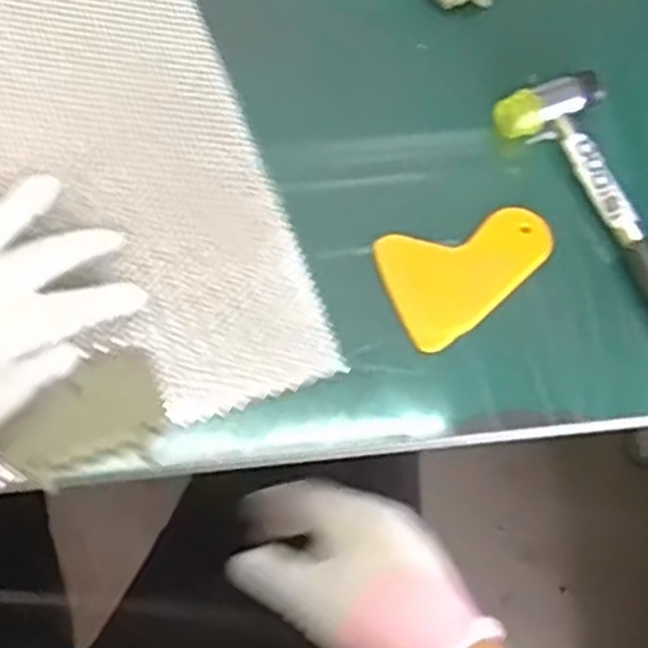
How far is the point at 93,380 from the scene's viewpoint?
430 mm

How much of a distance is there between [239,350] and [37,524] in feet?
1.256

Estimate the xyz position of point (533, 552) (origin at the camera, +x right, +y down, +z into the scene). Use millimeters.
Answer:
(279, 306, 1172)

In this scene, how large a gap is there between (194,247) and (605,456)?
3.015 feet

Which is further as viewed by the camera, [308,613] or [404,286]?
[404,286]

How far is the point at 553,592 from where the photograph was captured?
45.49 inches

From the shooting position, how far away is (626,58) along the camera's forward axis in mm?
788

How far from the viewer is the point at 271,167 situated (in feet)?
3.458

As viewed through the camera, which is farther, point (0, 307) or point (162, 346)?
point (162, 346)

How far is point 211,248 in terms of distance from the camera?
0.482 m

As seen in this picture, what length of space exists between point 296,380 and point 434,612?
13.6 centimetres

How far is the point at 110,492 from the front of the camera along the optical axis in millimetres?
1068

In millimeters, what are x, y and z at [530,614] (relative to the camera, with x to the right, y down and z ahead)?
(271, 386, 1156)

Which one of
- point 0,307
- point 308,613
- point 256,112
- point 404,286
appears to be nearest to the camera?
point 0,307

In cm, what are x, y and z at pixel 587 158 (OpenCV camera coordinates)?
(15.1, -9.5, 51.8)

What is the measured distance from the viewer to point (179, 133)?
51.0 centimetres

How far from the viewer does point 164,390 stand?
44.8 cm

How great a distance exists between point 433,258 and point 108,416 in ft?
0.662

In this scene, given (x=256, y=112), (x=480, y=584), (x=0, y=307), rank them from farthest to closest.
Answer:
(x=480, y=584)
(x=256, y=112)
(x=0, y=307)

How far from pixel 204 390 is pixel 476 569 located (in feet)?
2.726

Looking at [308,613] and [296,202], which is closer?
[308,613]

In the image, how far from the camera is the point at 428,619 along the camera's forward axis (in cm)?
42.3

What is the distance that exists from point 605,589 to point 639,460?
0.184m
